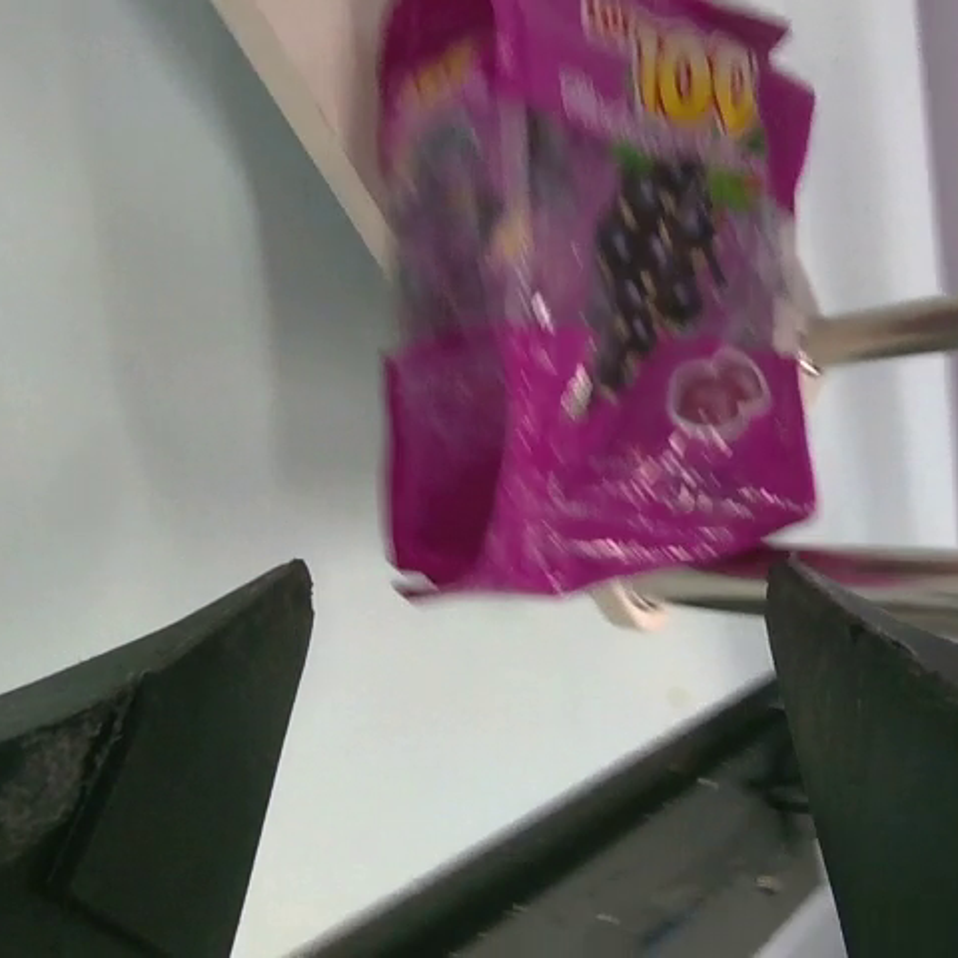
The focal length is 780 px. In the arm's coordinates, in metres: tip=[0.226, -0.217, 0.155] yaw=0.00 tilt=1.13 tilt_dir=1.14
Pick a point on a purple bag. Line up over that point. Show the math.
Purple bag: pixel (599, 300)
Spot straight below the gripper: (247, 568)
Offset right in the picture ≈ 0.044 m
Offset up in the picture ≈ 0.070 m
Picture right, in the arm's axes = (cos(yaw), sin(yaw)) = (cos(0.00), sin(0.00)) = (1.000, 0.000)
Picture up, in the arm's axes = (-sin(yaw), cos(yaw)) = (0.000, 1.000)
Move = offset right × picture right + offset up × picture up = 0.044 × (1.000, 0.000) + 0.070 × (0.000, 1.000) = (0.044, 0.070) m
Target = tip + move = (0.226, -0.217) + (0.044, 0.070) = (0.270, -0.147) m
Length of the move = √(0.044² + 0.070²) = 0.083 m
Already lined up (within 0.02 m)? 0.083 ≥ 0.02, so no
